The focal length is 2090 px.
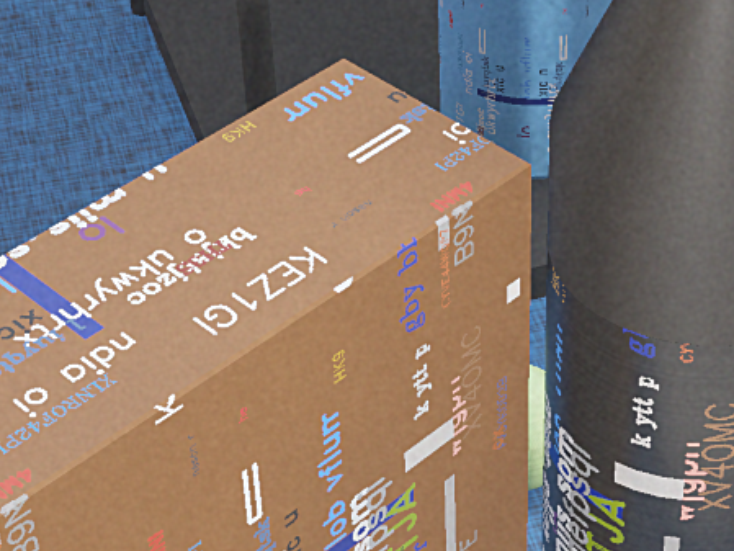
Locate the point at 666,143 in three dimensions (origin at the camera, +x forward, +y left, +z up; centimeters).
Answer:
(46.0, -6.6, 2.9)

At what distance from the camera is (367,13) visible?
2.754 ft

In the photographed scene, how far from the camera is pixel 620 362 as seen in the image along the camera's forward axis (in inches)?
19.64

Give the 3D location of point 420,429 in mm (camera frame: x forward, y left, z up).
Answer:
(468, -12, -34)

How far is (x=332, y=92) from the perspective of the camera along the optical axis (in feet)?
1.552

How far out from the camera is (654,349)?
49.0 centimetres

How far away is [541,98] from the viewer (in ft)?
2.373

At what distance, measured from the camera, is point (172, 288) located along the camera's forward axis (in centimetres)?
42.4

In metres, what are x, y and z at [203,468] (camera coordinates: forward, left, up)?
(0.417, 0.032, -0.038)

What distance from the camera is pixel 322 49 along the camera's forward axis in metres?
0.821

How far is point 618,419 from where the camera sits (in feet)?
1.676

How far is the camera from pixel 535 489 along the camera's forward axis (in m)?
0.658
